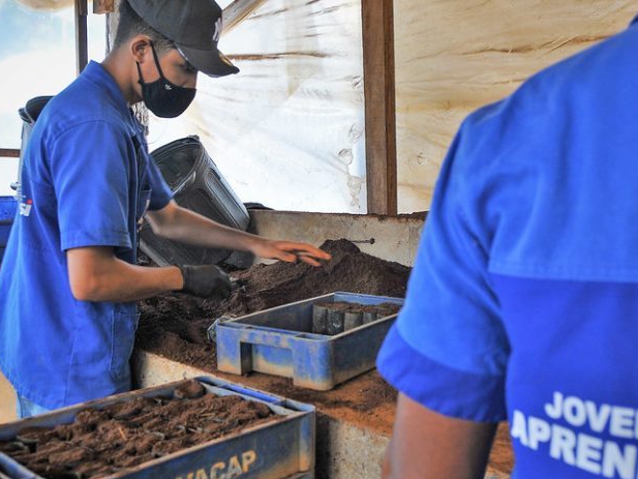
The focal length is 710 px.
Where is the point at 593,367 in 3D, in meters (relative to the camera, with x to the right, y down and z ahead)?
(0.23, 0.11, 0.59)

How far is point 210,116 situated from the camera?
6305mm

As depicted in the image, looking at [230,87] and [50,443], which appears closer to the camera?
[50,443]

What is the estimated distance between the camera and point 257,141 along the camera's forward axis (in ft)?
19.5

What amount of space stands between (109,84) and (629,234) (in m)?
1.86

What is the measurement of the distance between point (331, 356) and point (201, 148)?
7.56 feet

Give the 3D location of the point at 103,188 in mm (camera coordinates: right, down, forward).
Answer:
(-578, -136, 1911)

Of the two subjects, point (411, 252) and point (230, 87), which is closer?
point (411, 252)

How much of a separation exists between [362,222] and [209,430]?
7.06 ft

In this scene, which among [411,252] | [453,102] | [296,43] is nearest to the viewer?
[411,252]

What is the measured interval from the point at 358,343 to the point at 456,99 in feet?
9.52

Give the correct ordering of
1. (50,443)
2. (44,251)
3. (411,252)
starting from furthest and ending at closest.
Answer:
(411,252), (44,251), (50,443)

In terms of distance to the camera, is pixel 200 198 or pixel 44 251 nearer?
pixel 44 251

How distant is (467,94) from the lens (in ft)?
14.9

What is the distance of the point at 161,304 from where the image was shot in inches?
116

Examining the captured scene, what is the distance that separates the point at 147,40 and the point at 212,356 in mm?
1032

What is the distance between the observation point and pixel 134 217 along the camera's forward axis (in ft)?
7.15

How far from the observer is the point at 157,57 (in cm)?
223

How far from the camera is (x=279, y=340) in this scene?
2.06 metres

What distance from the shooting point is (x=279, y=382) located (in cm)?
210

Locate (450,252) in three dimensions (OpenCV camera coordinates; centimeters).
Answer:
(13, 1, 68)

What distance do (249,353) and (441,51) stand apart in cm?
310

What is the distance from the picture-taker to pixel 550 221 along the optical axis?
60cm
